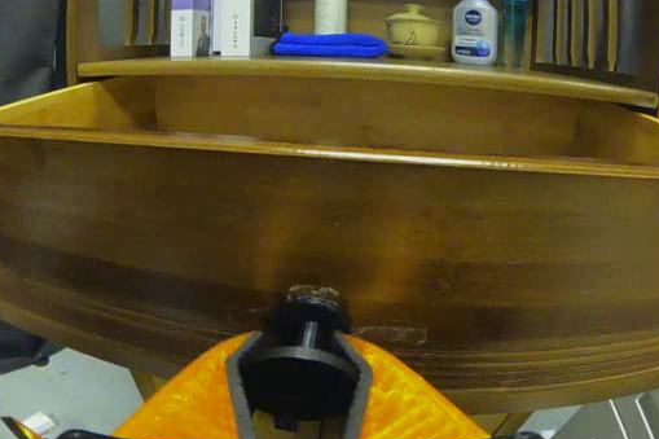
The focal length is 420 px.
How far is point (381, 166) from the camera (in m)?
0.129
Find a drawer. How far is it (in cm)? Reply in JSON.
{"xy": [556, 249], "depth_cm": 13.1}
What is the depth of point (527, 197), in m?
0.127
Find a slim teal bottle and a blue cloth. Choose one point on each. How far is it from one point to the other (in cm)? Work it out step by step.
Slim teal bottle: at (515, 3), depth ≈ 47.3 cm
Blue cloth: at (297, 45), depth ≈ 48.3 cm
Gap in the image plane ≈ 29.9 cm
Depth gap = 48.3 − 47.3 = 1.0 cm
Distance = √(gap in the image plane² + depth gap²) = √(29.9² + 1.0²) = 29.9 cm
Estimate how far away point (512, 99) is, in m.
0.382
